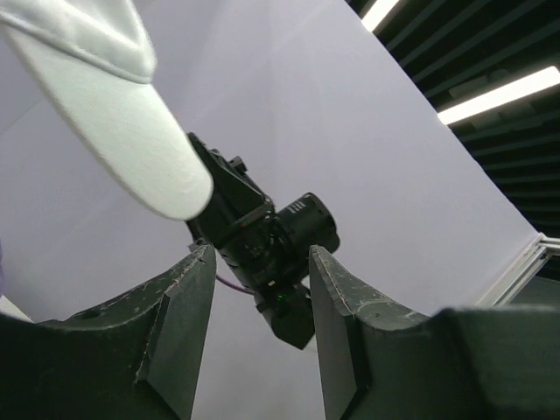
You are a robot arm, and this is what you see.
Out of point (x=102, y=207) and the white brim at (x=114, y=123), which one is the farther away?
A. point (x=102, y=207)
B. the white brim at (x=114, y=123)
A
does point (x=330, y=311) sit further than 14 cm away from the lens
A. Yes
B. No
B
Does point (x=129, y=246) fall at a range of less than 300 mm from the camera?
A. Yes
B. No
B
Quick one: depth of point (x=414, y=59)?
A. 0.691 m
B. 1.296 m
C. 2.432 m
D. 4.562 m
C
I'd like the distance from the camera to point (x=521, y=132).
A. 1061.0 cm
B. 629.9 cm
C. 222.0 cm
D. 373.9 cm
C
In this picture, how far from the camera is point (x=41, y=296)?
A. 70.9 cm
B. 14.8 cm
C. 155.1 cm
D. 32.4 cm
A
